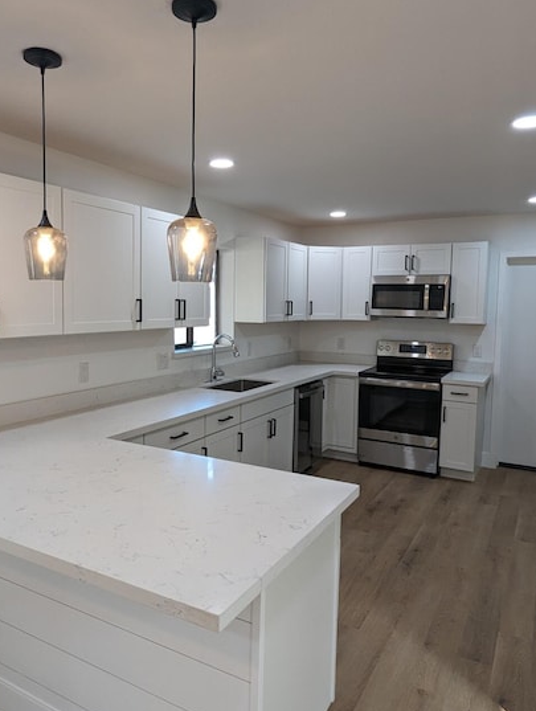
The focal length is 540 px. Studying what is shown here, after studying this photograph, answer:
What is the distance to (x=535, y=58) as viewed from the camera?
190cm

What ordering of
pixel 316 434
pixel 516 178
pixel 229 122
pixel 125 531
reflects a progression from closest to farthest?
pixel 125 531
pixel 229 122
pixel 516 178
pixel 316 434

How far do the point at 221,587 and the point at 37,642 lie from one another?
1072 mm

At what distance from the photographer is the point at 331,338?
616 cm

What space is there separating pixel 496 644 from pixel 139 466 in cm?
193

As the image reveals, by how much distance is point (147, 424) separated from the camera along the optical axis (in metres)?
2.98

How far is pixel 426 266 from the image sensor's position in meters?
5.30

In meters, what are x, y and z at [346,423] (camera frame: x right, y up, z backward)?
(0.77, -0.67, -5.45)

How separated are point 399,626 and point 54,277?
2.34 meters

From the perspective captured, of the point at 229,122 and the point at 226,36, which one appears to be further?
the point at 229,122

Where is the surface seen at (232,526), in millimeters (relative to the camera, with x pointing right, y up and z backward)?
(-110, -510, -1617)

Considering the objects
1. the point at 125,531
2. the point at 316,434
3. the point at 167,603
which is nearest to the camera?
the point at 167,603

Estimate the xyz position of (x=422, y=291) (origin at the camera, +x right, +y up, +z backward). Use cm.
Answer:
(147, 62, -525)

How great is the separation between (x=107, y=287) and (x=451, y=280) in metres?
3.42

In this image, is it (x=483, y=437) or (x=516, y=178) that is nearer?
(x=516, y=178)

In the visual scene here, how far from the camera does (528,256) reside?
514cm

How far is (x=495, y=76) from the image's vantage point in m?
2.05

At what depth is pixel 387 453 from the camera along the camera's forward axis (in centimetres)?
526

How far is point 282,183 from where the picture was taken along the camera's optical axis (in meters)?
3.85

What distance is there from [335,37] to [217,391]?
283 cm

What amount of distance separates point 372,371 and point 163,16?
4351 millimetres

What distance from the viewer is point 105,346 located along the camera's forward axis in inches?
136
